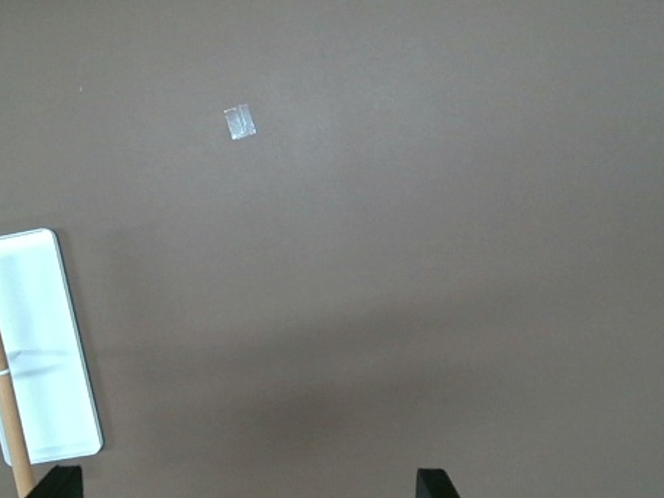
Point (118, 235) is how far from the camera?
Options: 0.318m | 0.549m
0.549m
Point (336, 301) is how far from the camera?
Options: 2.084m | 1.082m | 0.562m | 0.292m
0.562m
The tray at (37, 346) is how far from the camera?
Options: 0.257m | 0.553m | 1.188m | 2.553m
0.553m
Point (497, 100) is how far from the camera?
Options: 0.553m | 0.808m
0.553m
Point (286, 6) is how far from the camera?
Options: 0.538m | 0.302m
0.538m
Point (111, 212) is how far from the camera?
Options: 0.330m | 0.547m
0.547m
